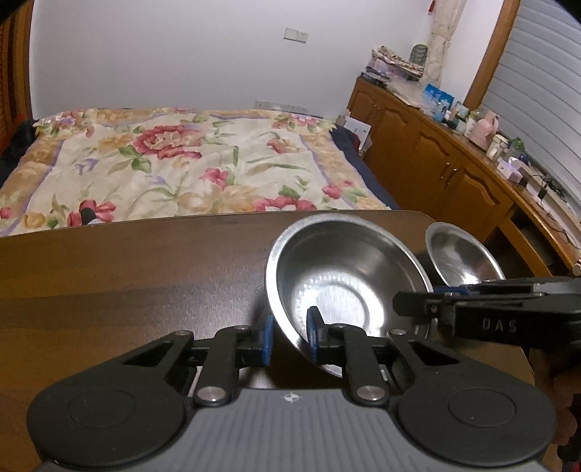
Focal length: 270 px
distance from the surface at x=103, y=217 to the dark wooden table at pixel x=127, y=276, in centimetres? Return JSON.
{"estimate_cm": 50.0}
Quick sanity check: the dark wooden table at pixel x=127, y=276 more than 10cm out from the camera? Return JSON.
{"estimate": true}
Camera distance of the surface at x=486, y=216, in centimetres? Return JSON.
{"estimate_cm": 101.0}
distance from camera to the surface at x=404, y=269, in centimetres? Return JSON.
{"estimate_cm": 21.1}
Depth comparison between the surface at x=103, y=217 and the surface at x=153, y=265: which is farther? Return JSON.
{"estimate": "surface at x=103, y=217"}
